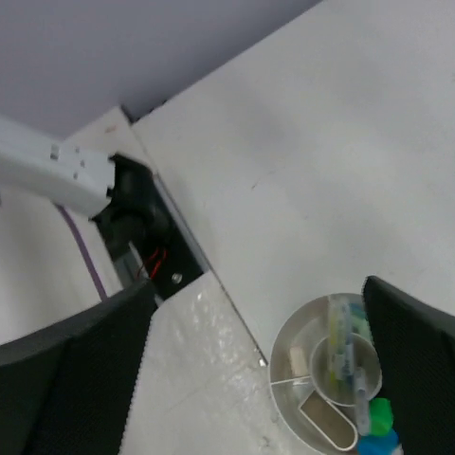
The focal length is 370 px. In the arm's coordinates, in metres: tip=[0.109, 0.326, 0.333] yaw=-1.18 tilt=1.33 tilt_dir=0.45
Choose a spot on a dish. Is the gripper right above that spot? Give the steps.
Dish: pixel (281, 351)
Going straight down, the gripper lands at: (314, 348)
Gap right in the picture ~ -0.041 m
Gap up in the picture ~ 0.007 m
Picture right, in the arm's axes = (cos(yaw), sin(yaw)) = (cos(-1.18), sin(-1.18)) = (0.381, -0.925)
Picture up, in the arm's axes = (-sin(yaw), cos(yaw)) = (0.925, 0.381)
Move = gap right * picture right + gap up * picture up = -0.041 * (0.381, -0.925) + 0.007 * (0.925, 0.381) = (-0.009, 0.041) m
Target = tip + move = (0.109, 0.326) + (-0.009, 0.041) = (0.100, 0.367) m
Length of the move = sqrt((-0.009)**2 + 0.041**2) = 0.042 m
Lined up (within 0.02 m)? 0.042 >= 0.02, so no
